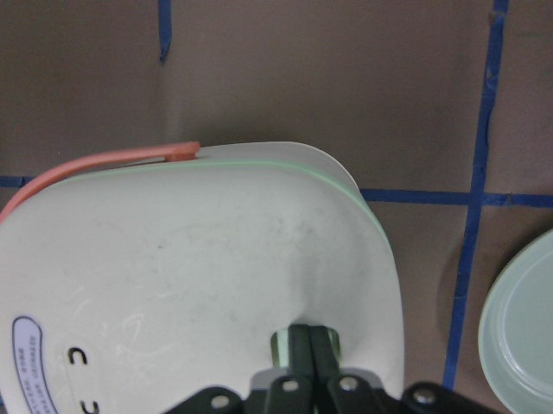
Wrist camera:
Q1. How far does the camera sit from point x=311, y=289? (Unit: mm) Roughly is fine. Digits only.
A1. 147

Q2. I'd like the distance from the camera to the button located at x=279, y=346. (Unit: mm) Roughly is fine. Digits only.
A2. 151

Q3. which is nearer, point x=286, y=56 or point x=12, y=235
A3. point x=12, y=235

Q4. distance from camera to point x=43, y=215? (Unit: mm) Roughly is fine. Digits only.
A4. 157

